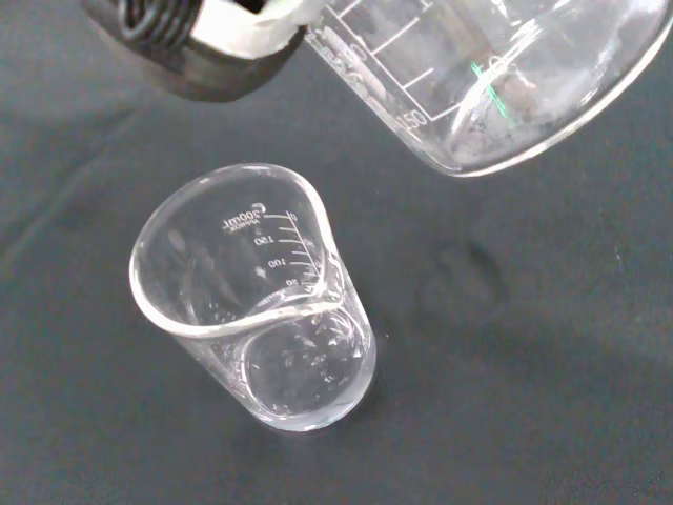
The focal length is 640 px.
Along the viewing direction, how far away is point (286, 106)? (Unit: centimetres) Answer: 39.0
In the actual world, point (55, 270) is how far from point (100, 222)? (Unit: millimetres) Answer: 36
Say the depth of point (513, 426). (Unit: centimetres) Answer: 25.6
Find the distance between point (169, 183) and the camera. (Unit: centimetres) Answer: 37.7
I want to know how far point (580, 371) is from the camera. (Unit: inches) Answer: 10.3
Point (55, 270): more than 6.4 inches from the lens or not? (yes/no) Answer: yes
